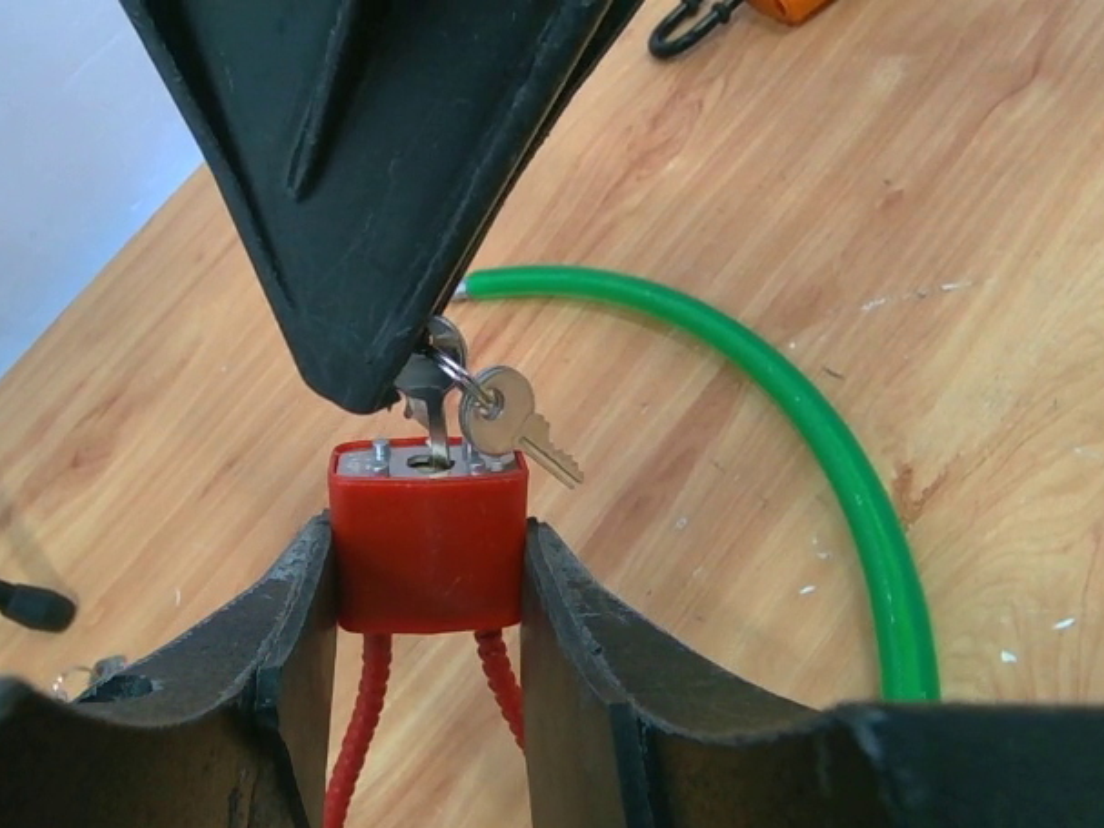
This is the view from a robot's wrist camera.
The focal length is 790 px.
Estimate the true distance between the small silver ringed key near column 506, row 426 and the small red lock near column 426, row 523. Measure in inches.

0.8 inches

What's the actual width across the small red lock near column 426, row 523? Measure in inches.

1.3 inches

